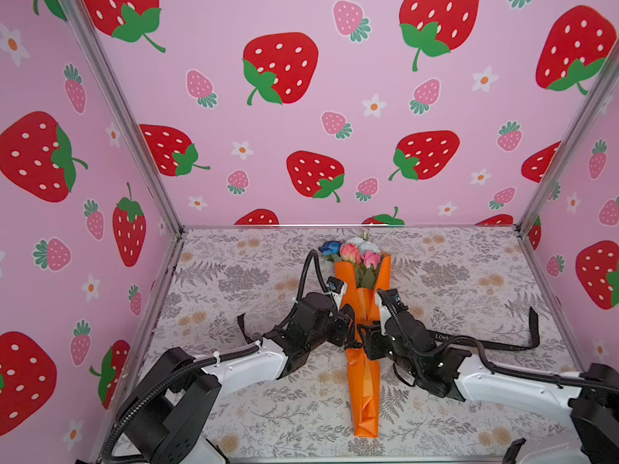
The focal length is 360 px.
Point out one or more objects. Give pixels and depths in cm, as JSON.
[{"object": "blue fake rose", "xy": [332, 246], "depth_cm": 111.9}]
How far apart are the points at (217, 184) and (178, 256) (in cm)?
26.5
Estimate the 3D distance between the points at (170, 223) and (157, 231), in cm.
5.6
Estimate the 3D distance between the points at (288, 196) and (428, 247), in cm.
48.6
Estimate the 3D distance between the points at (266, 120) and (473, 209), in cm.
73.4
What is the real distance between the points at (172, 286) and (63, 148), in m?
0.46
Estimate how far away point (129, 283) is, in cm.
100.6
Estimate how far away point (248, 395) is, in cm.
88.6
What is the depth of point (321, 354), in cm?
95.1
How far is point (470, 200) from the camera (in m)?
1.20
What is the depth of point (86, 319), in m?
0.82
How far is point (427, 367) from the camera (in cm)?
65.5
